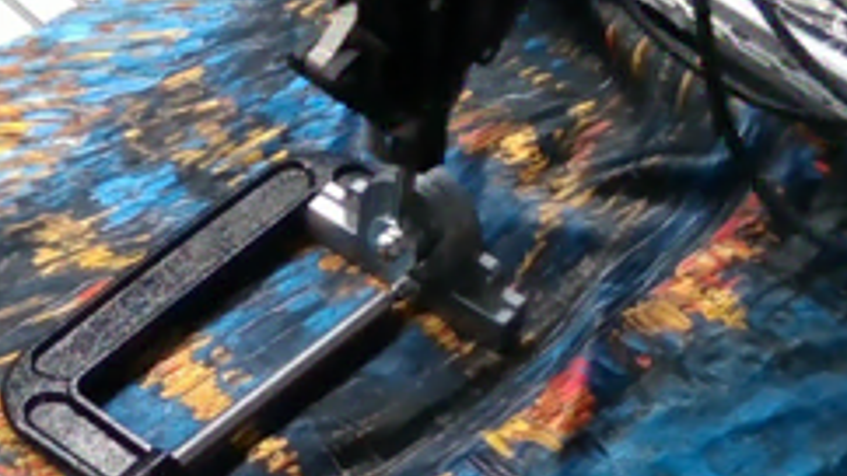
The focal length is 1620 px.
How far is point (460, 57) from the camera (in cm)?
66.8
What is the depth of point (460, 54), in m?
0.67
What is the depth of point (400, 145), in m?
0.69
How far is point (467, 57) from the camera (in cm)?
67.1
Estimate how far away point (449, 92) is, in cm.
68.3
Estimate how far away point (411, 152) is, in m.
0.69
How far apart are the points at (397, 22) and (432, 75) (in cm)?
5.7
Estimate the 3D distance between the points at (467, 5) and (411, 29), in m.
0.03
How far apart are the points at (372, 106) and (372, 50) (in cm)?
2.9
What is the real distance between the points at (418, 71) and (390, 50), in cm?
1.5
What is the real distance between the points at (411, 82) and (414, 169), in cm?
5.2
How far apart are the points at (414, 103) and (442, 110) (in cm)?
2.4
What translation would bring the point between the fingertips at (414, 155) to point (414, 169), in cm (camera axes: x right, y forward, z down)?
-0.1, -1.3, 0.9
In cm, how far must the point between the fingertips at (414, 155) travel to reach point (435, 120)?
2.3
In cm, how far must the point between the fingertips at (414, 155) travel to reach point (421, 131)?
2.9
